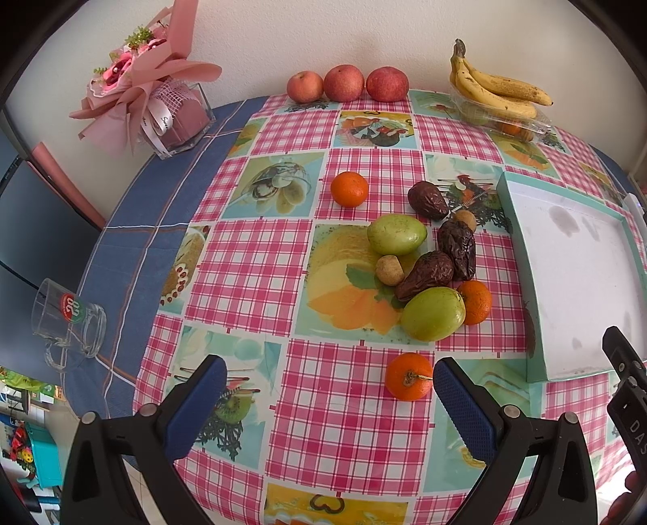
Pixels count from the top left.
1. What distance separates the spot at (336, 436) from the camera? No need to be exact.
Looking through the camera, the spot at (336, 436) is about 16 cm away.
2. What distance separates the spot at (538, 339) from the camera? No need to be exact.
Looking through the camera, the spot at (538, 339) is about 14 cm away.
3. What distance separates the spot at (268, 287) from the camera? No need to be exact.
Looking through the camera, the spot at (268, 287) is about 23 cm away.
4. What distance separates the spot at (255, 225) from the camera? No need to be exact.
Looking through the camera, the spot at (255, 225) is about 26 cm away.
